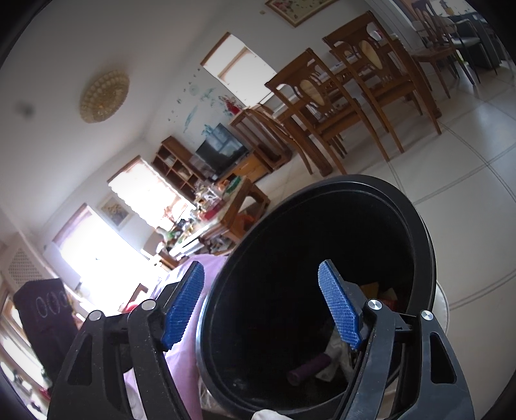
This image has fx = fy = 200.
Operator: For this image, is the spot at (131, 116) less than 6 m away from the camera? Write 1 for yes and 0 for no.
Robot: 1
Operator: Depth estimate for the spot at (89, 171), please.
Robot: Depth: 3.03 m.
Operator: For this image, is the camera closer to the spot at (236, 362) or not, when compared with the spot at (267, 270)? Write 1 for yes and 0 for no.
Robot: 1
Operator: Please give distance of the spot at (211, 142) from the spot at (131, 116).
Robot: approx 1.83 m
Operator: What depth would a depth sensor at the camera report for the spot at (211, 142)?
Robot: I'd estimate 3.67 m.
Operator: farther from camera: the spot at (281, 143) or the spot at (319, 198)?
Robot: The farther one is the spot at (281, 143).
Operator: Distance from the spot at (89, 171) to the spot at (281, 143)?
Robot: I'd say 4.00 m.
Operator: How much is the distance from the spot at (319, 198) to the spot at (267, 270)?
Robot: I get 0.14 m.
